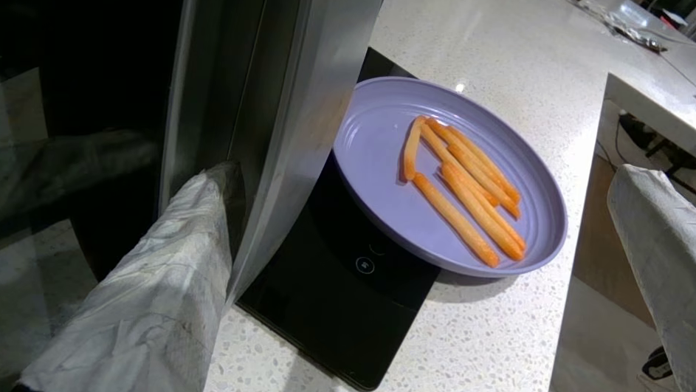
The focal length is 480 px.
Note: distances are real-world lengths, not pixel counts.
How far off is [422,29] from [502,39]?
5.44 inches

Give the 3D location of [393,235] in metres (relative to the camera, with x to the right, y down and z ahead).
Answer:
(0.028, 0.024, 0.289)

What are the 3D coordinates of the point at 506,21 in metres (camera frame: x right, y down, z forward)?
(0.235, -0.258, 0.693)

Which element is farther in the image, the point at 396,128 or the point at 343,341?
the point at 396,128

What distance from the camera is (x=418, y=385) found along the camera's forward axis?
0.259 meters

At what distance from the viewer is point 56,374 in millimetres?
67

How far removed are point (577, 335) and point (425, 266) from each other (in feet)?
4.393

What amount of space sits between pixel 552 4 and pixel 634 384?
46.55 inches

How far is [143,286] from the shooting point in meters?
0.080

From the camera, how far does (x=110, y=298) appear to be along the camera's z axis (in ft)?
0.257

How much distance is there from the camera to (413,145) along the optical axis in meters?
0.374

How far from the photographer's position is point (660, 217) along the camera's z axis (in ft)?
0.301

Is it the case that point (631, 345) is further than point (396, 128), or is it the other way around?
point (631, 345)

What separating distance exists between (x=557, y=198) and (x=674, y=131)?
1.619 ft

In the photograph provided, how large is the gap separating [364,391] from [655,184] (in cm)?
18.9

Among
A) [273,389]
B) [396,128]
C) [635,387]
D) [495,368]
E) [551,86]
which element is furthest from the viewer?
[635,387]

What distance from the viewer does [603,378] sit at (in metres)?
1.339

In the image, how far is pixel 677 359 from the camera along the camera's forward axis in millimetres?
84

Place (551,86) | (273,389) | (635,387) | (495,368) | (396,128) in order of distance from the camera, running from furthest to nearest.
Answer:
(635,387) > (551,86) > (396,128) > (495,368) > (273,389)

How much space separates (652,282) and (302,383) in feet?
0.606

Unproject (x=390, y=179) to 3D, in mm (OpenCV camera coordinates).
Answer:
(32, -12, 347)

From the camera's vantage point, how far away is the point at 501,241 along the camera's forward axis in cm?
33.8

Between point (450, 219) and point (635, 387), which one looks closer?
point (450, 219)
